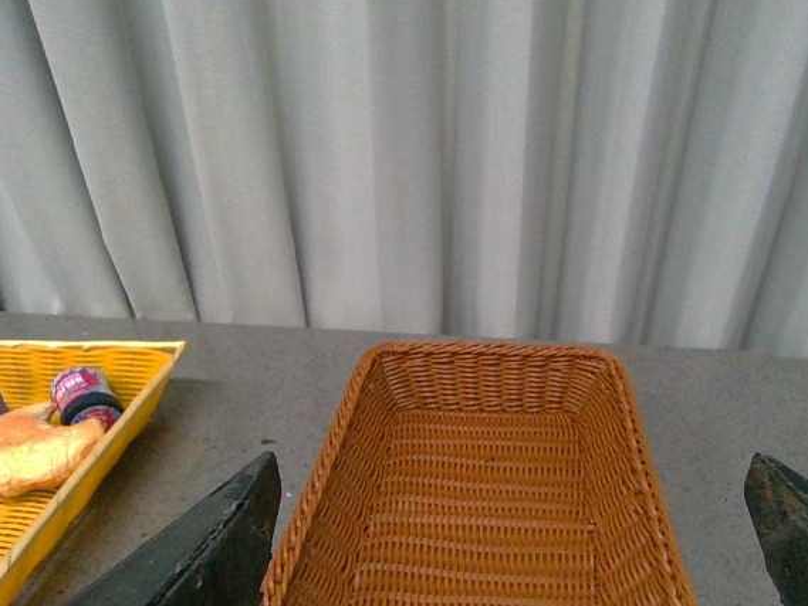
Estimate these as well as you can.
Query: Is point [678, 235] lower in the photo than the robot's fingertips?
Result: no
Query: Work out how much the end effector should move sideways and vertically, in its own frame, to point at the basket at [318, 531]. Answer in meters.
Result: 0.098 meters left, then 0.223 meters down
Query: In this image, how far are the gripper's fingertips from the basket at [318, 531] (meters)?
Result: approximately 0.302 meters
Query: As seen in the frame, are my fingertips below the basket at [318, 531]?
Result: no
